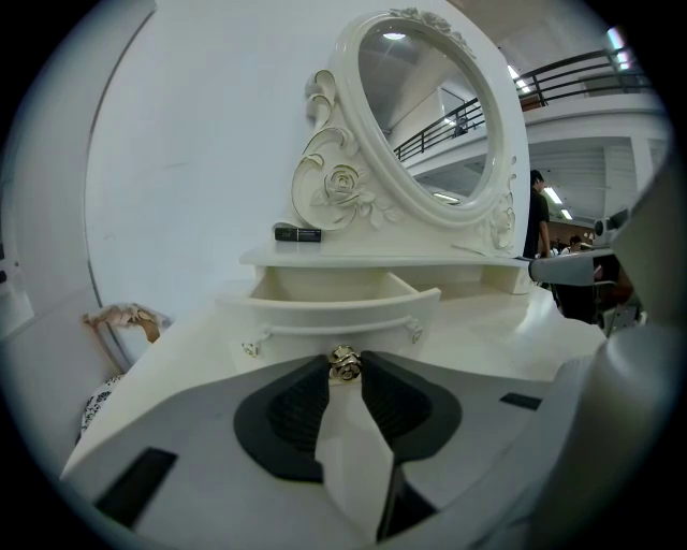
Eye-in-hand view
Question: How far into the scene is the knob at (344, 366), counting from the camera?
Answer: 10.0 cm

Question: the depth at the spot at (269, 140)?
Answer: 22.2 cm

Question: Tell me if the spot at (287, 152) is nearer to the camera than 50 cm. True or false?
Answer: true

